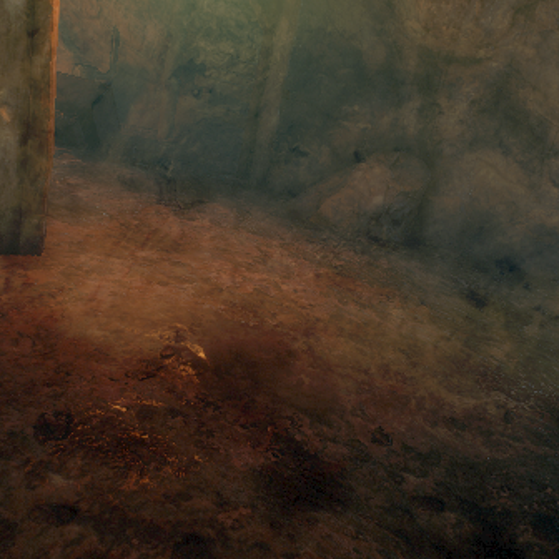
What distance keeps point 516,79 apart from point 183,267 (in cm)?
683

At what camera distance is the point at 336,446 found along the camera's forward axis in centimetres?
377

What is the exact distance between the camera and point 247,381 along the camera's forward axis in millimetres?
4253

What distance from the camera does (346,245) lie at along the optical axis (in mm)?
8172

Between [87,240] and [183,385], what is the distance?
9.97 ft

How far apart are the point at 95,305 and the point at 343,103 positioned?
7.50 meters

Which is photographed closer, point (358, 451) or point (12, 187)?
point (358, 451)

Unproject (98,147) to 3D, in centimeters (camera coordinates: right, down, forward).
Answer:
(-354, -264, 1070)

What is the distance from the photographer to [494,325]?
6.35 metres

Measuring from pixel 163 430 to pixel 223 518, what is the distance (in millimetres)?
796

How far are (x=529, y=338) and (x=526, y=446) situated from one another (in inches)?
91.9

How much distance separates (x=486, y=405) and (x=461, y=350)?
1.02 meters

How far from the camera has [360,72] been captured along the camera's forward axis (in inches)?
441

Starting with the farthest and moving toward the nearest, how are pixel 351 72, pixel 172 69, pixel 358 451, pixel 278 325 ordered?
pixel 172 69
pixel 351 72
pixel 278 325
pixel 358 451

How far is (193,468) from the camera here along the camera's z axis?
126 inches

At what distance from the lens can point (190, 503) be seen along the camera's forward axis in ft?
9.62

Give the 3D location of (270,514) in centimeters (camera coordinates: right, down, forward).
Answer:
(-4, 130, 300)

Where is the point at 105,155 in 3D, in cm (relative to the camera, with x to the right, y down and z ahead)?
(-324, -235, 1017)

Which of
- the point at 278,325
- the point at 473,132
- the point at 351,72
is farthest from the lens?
the point at 351,72

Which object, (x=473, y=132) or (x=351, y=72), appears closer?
(x=473, y=132)

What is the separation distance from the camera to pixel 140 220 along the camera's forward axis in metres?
7.20

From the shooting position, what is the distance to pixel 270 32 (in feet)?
32.3
